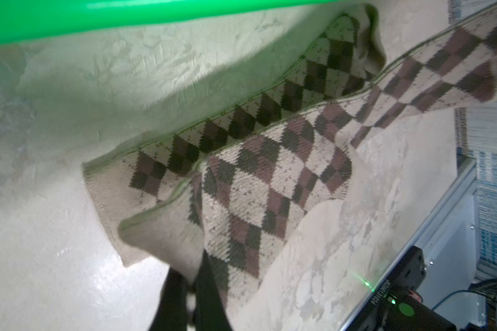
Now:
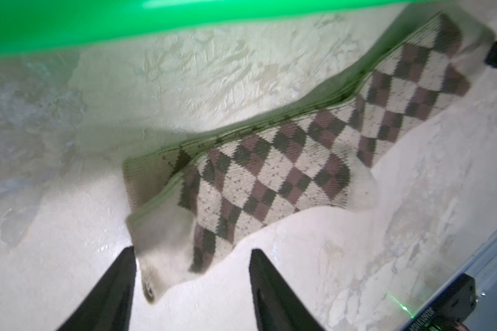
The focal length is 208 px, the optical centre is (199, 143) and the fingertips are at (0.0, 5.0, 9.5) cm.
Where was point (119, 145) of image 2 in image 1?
[73, 148]
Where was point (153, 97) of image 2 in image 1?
[105, 100]
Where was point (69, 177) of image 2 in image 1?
[22, 182]
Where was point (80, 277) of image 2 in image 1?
[40, 283]
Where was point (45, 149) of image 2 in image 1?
out of view
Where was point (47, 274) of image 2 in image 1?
[4, 283]
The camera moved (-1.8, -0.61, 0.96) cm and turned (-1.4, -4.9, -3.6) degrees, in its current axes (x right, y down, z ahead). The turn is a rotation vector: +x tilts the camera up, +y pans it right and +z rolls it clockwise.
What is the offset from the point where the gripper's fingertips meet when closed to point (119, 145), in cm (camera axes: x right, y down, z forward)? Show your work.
Same point in image 1: (73, 148)
Lens distortion: small
With the camera's turn undone = (73, 148) rotated by (1.4, 4.9, 3.6) degrees = (96, 136)
Disparity in x = 96 - 119 = -23 px
Pixels from centre = 96 - 199 = -103 px
Depth = (focal length × move right - pixels from centre × move ahead) / disparity = (208 × (-1.8) - (-103) × 0.96) / (-23) = (-374.4 - (-98.88)) / (-23) = -275.52 / (-23) = 12.0 cm
Right of the camera = (x - centre x) × depth / focal length = (119 - 199) × 12.0 / 208 = -4.6 cm
Down from the camera = (y - centre y) × depth / focal length = (145 - 143) × 12.0 / 208 = 0.1 cm
Offset = (right, down, depth) - fingertips = (-4.6, 0.1, 12.0) - (0.0, 5.0, 9.5) = (-4.6, -4.9, 2.5) cm
Between the fingers? no
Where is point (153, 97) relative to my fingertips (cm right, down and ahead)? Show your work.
Same point in image 1: (105, 100)
Lens distortion: small
With the camera's turn undone = (105, 100) rotated by (1.4, 4.9, 3.6) degrees = (128, 91)
Disparity in x = 128 - 153 = -25 px
Pixels from centre = 128 - 199 = -71 px
Depth = (focal length × move right - pixels from centre × move ahead) / disparity = (208 × (-1.8) - (-71) × 0.96) / (-25) = (-374.4 - (-68.16)) / (-25) = -306.24 / (-25) = 12.2 cm
Right of the camera ≈ -2.7 cm
Down from the camera ≈ -2.5 cm
Offset = (right, down, depth) - fingertips = (-2.7, -2.5, 12.2) - (0.0, 5.0, 9.5) = (-2.7, -7.5, 2.7) cm
Between the fingers? no
